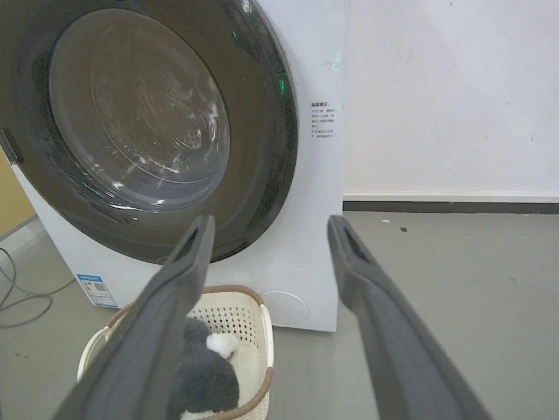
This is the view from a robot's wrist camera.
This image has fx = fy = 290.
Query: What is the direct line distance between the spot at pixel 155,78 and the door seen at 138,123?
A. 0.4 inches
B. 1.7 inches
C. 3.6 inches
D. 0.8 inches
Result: C
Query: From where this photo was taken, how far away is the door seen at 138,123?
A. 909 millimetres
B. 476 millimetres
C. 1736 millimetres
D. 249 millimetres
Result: B
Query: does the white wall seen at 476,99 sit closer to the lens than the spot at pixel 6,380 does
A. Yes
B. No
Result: B
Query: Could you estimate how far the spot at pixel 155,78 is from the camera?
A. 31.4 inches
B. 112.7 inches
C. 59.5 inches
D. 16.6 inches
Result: D
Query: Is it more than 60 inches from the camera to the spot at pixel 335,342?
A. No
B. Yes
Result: A
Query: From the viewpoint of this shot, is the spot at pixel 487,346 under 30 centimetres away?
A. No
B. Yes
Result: A
